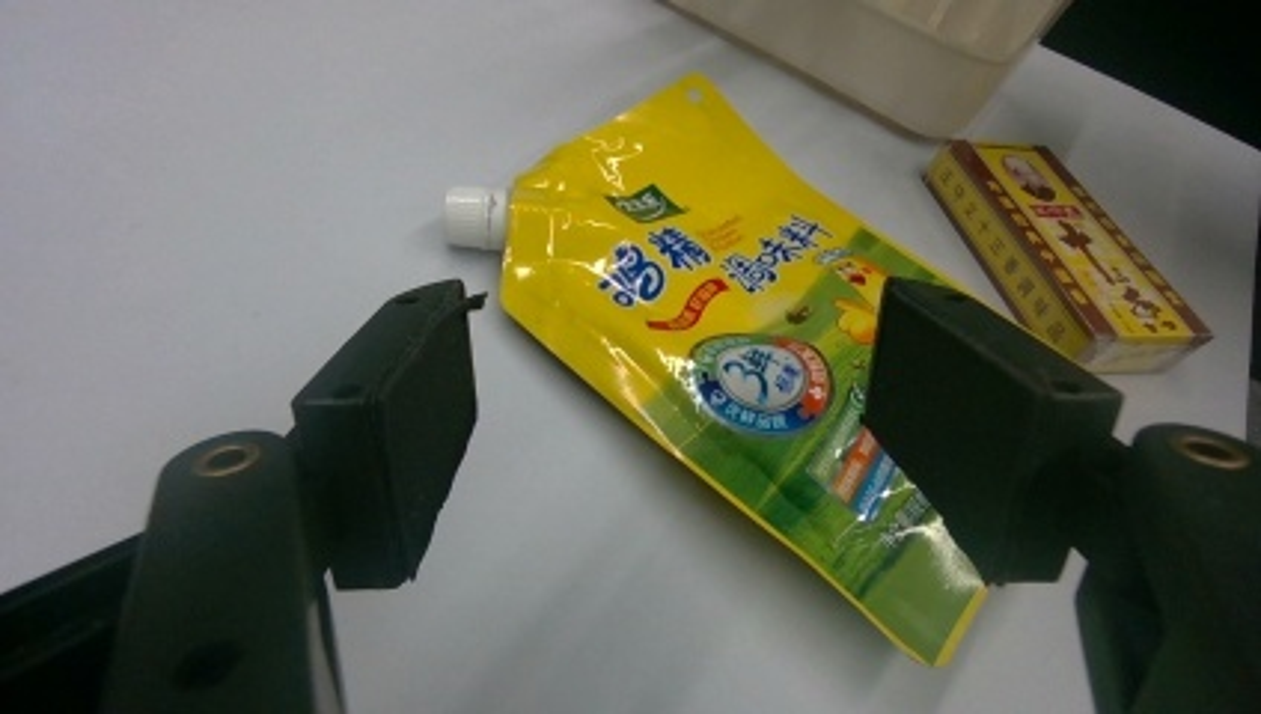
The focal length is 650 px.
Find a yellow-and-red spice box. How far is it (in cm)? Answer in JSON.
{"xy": [1092, 298], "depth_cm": 24.6}
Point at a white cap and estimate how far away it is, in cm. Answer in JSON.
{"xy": [474, 203], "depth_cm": 21.1}
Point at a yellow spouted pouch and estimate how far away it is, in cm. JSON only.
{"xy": [694, 275], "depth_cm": 21.5}
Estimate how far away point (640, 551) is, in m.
0.171
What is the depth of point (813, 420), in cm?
17.9
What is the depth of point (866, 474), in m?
0.171
